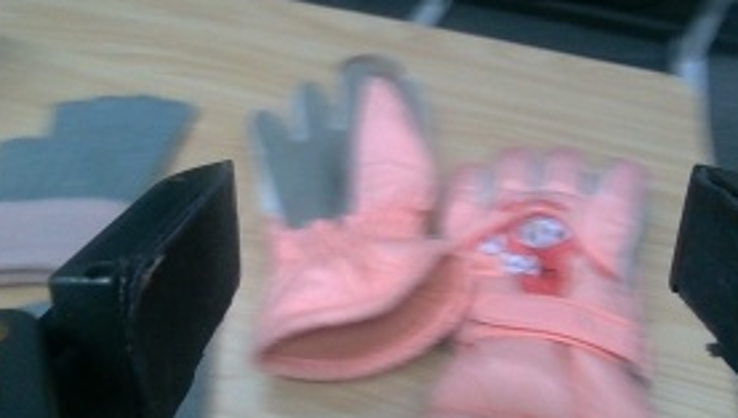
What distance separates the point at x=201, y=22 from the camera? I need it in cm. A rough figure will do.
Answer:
About 49 centimetres
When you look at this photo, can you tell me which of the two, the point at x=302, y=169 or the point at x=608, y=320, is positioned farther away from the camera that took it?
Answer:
The point at x=302, y=169
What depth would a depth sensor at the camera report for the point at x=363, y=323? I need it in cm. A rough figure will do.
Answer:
About 26 centimetres
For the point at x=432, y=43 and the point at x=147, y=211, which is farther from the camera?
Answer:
The point at x=432, y=43
